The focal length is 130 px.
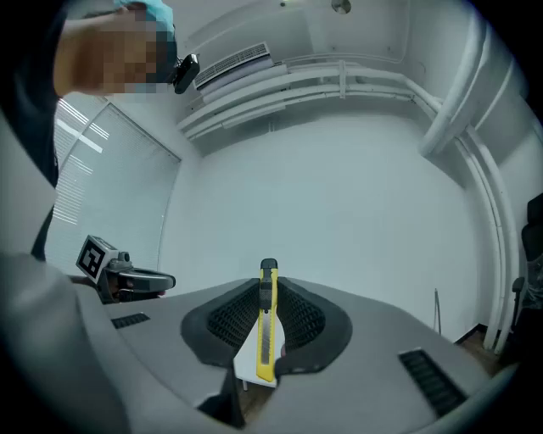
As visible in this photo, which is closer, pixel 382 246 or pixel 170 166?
pixel 382 246

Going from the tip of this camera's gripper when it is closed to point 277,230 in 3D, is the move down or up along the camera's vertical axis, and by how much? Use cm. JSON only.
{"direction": "down", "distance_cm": 8.3}

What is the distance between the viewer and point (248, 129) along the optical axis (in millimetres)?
1648

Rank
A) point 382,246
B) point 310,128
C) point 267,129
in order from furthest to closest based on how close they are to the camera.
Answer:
point 267,129, point 310,128, point 382,246

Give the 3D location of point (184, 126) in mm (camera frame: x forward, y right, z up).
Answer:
(1309, -1163, 1171)

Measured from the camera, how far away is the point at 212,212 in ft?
4.324

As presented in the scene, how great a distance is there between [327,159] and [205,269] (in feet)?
5.237

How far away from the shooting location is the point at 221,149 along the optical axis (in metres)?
1.659

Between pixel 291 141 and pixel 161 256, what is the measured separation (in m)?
1.887

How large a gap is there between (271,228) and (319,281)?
555mm

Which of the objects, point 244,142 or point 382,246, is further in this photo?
point 244,142

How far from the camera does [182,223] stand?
137.9 centimetres

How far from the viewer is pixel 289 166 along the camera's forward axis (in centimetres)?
121.6

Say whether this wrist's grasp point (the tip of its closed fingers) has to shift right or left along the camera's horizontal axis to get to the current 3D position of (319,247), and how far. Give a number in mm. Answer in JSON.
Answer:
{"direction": "right", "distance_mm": 361}

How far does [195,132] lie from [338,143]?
1.805 meters

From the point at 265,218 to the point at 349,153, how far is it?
3.344 ft

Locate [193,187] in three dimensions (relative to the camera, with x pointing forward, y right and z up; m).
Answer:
(1.566, -1.061, 0.364)

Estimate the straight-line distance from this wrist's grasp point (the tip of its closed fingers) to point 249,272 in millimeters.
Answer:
1001

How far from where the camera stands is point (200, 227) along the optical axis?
51.24 inches

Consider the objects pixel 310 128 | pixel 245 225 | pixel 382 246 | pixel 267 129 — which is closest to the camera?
pixel 382 246

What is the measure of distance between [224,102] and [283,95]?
68.3 cm

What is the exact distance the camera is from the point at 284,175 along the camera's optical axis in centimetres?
120.1

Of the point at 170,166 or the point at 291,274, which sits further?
the point at 170,166

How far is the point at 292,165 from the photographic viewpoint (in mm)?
1212

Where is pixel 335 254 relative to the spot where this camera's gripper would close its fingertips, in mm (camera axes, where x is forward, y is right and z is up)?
(750, 470, -241)

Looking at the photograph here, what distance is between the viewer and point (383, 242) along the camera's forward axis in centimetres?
77.0

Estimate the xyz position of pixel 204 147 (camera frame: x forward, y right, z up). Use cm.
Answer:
(180.3, -109.0, 109.8)
